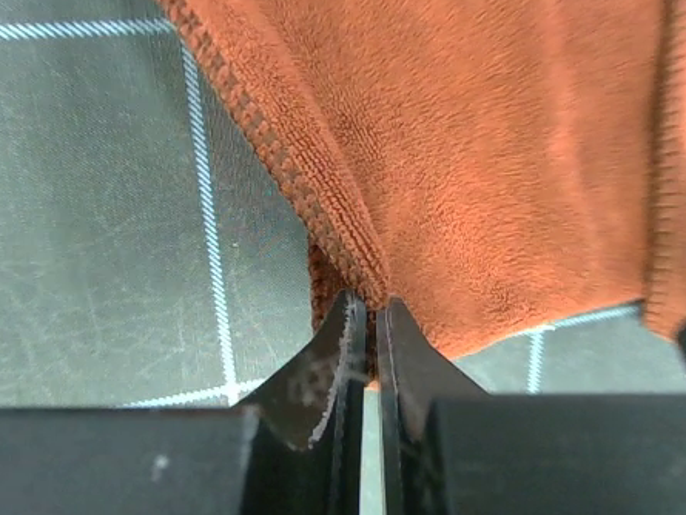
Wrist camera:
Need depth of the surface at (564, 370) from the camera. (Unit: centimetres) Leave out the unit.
22.6
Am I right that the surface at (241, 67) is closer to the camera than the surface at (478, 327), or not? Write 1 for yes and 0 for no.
1
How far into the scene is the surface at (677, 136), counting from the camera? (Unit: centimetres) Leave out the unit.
18.9
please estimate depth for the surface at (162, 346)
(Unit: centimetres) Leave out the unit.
18.3
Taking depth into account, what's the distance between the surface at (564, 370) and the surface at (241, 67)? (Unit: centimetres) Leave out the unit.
16.3
